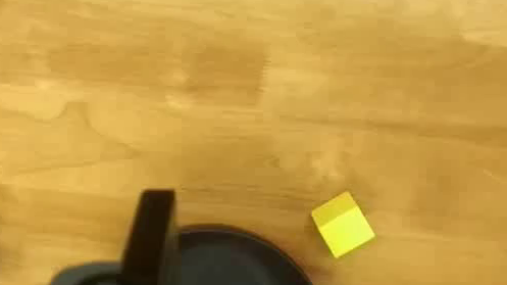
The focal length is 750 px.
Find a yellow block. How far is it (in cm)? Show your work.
Pixel: (341, 222)
Endpoints: (329, 202), (355, 248)
Span in the image = √((355 - 329)² + (248 - 202)²) = 53 px
True span ≈ 3.9 cm
Depth = focal length × true span / span in the image = 750 × 3.9 / 53 = 55.2 cm
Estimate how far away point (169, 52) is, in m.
0.554
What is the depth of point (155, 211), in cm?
14.4
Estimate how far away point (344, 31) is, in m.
0.555
